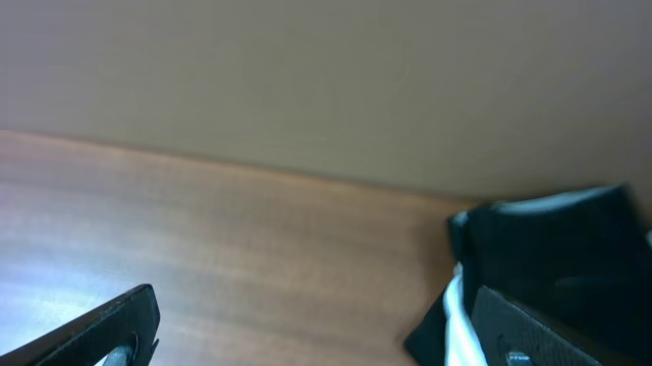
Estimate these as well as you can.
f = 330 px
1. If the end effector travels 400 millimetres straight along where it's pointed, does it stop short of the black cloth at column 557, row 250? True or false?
False.
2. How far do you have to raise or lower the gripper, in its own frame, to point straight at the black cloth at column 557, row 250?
Down: 151 millimetres.
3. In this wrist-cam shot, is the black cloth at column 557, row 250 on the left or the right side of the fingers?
Right.
